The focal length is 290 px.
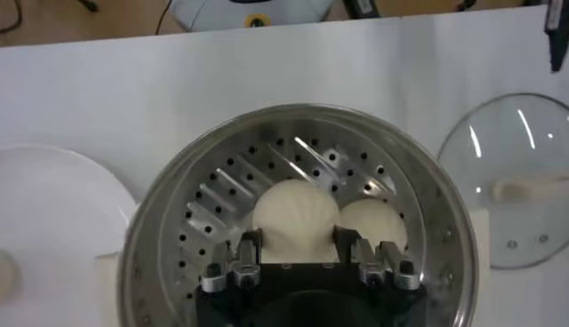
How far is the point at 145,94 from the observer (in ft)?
1.382

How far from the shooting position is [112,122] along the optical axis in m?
0.420

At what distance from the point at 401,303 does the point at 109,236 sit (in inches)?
16.88

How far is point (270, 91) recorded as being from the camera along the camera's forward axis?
43.9 centimetres

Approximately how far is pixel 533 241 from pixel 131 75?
68.8 cm

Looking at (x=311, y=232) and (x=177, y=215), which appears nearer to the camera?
(x=311, y=232)

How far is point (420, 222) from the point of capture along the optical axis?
0.313 metres

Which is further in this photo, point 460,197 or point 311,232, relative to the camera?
point 460,197

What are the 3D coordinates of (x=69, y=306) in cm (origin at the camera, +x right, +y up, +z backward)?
(-32.5, -20.5, -43.4)

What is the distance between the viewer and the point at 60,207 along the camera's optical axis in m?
0.419

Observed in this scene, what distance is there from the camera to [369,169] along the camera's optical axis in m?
0.306

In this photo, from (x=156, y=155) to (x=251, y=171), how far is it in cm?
20.7

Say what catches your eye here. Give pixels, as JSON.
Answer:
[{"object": "cream-white baozi", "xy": [294, 217]}]

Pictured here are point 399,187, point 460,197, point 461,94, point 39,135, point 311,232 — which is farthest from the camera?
point 461,94

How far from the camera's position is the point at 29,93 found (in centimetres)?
40.6

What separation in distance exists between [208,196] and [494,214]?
0.460m

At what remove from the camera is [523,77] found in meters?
0.474

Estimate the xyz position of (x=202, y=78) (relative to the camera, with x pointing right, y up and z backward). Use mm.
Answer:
(-124, 132, -427)
